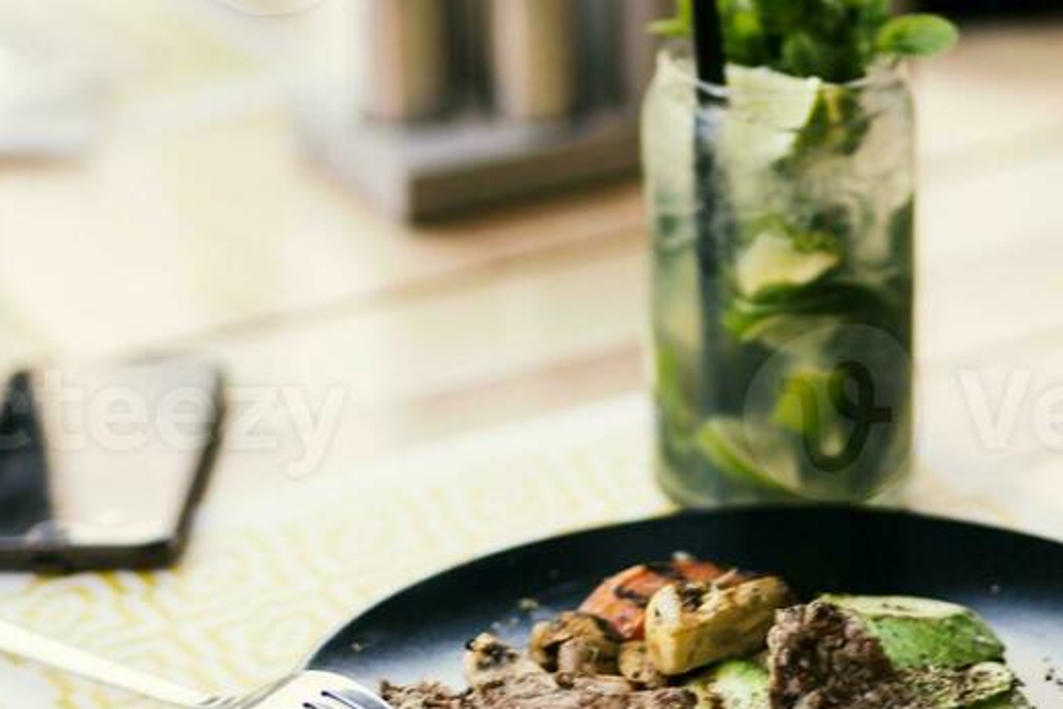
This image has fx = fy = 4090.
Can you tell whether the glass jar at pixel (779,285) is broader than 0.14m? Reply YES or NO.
NO
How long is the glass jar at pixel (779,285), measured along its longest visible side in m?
0.13m
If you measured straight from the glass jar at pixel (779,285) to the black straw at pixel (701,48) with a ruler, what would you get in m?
0.07m
